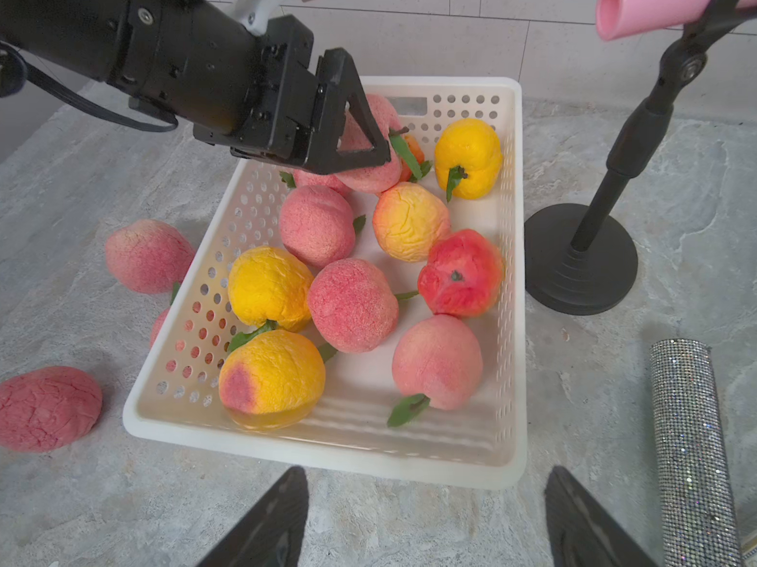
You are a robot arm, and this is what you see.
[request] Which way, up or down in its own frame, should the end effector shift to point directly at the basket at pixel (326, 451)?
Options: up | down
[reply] down
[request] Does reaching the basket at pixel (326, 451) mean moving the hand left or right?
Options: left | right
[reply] left
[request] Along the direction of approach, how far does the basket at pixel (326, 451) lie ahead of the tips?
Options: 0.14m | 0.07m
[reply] 0.07m
